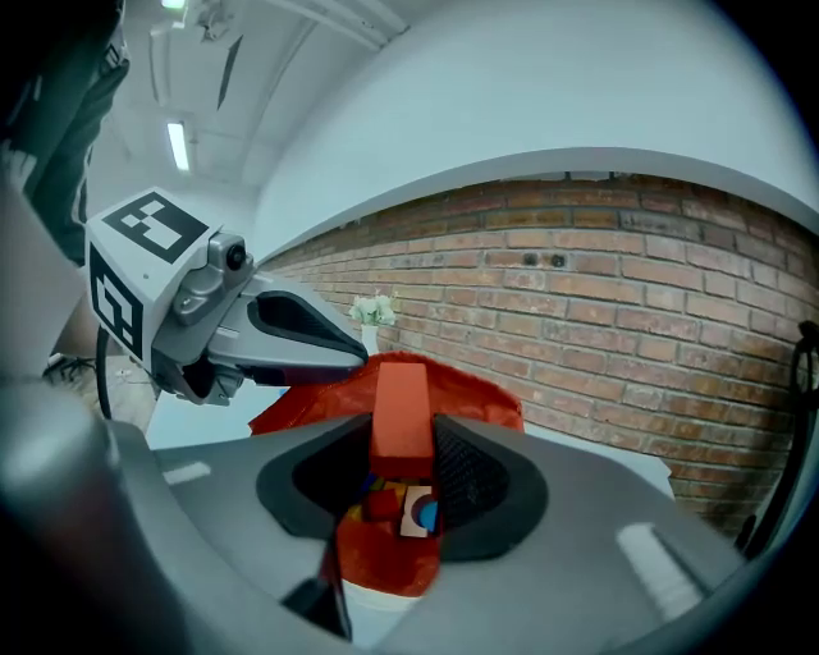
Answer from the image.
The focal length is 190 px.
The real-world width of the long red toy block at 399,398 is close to 3.0 centimetres.
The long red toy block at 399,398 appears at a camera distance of 10.2 centimetres.
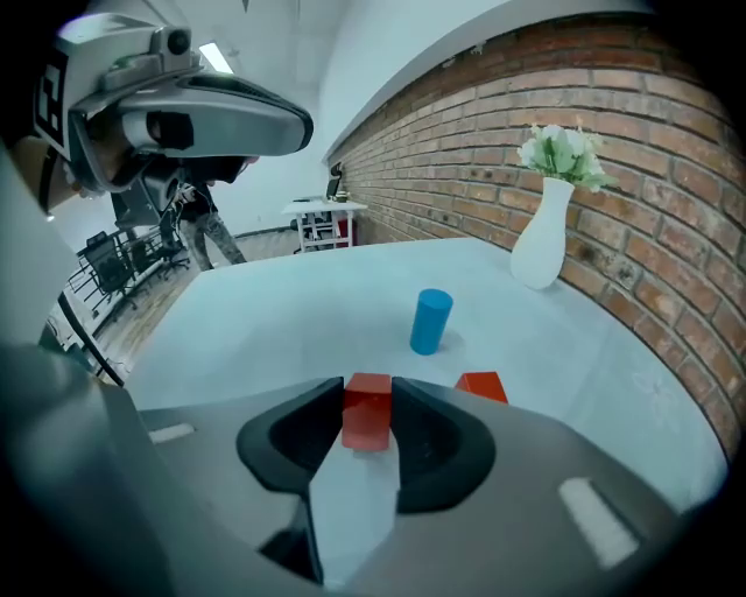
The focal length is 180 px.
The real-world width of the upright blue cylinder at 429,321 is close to 2.9 centimetres.
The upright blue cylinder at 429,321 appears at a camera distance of 14.7 centimetres.
